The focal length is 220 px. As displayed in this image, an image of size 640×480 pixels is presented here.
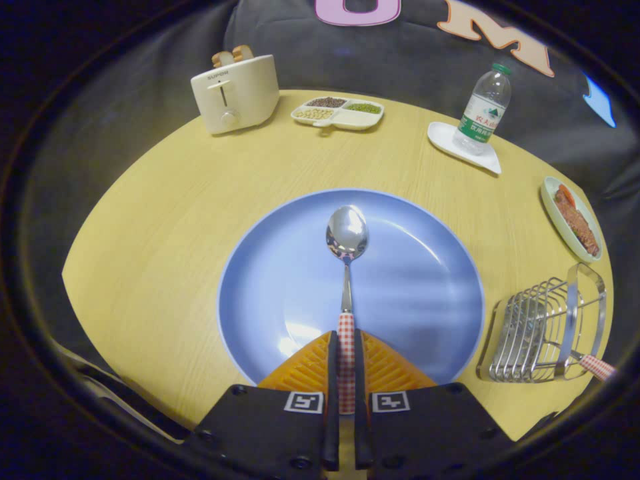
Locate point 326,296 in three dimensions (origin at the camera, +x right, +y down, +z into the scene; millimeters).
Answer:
(4, 53, 174)

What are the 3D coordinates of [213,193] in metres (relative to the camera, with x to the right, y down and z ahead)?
(-0.143, -0.071, 0.261)

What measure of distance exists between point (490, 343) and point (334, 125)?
416 mm

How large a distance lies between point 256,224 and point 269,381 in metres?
0.142

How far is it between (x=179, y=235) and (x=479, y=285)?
32.0cm

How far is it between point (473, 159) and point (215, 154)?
43.3 cm

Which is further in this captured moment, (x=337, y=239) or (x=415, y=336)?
(x=337, y=239)

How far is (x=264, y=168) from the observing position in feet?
0.915

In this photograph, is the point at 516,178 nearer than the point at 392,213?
No

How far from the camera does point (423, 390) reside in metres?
0.058

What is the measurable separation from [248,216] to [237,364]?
0.171 metres

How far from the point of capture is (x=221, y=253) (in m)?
0.212

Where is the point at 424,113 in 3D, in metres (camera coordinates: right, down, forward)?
(0.218, -0.330, 0.367)

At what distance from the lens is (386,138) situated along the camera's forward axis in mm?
306

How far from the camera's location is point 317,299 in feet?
0.569

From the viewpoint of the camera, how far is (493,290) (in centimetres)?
16.7

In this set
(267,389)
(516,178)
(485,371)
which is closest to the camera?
(267,389)

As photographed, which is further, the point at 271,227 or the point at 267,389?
the point at 271,227

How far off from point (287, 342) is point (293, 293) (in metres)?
0.048

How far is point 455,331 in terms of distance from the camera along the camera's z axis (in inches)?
5.40

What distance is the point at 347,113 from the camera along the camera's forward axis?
330 millimetres

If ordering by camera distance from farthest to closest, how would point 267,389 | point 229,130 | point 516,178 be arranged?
point 229,130, point 516,178, point 267,389

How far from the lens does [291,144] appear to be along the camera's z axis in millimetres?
308
